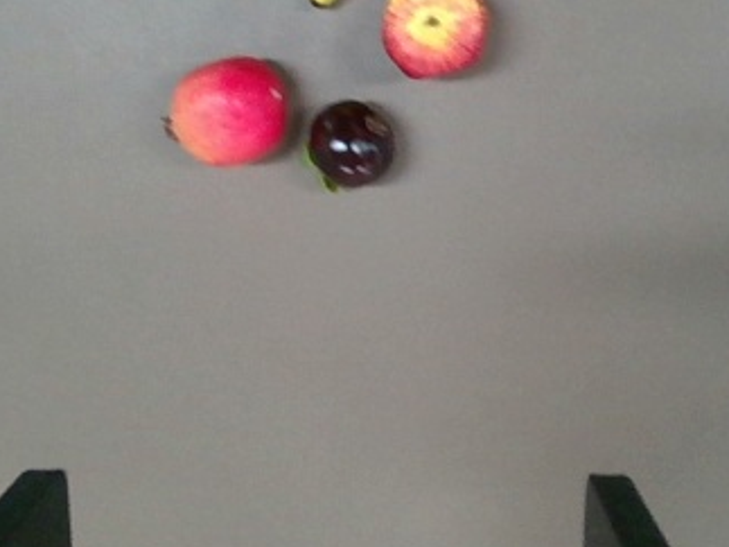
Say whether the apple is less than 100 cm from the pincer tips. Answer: yep
